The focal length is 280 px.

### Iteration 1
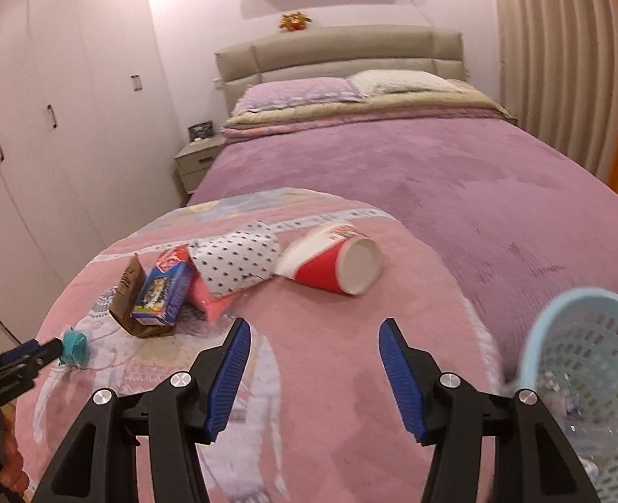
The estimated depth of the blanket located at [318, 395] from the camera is 18.5 centimeters.
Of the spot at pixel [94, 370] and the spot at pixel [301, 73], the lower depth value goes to the spot at pixel [94, 370].
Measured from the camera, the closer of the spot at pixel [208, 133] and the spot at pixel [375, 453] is the spot at pixel [375, 453].
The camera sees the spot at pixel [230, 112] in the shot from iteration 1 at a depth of 186.9 centimeters.
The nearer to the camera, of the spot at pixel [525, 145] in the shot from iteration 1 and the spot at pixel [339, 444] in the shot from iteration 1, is the spot at pixel [339, 444] in the shot from iteration 1.

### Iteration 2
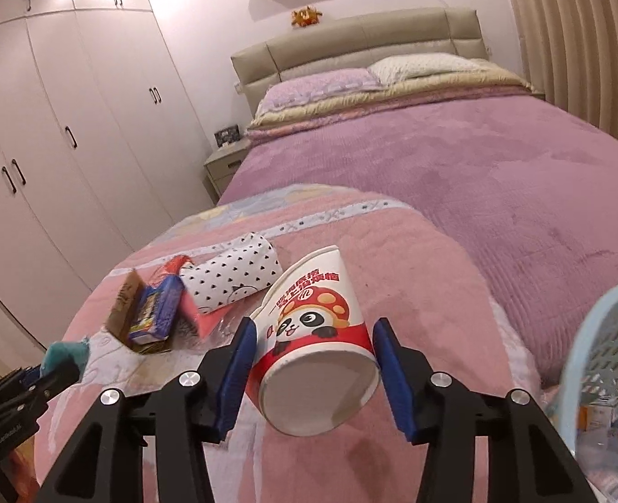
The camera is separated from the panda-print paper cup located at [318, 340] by 10.0 centimeters.
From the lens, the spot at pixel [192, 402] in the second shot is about 6.6 centimeters away.
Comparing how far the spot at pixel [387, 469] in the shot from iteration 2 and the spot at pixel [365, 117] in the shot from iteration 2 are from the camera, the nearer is the spot at pixel [387, 469] in the shot from iteration 2.
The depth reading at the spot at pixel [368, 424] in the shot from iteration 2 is 14.0 centimeters.
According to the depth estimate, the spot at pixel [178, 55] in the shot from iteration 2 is 172.0 centimeters from the camera.
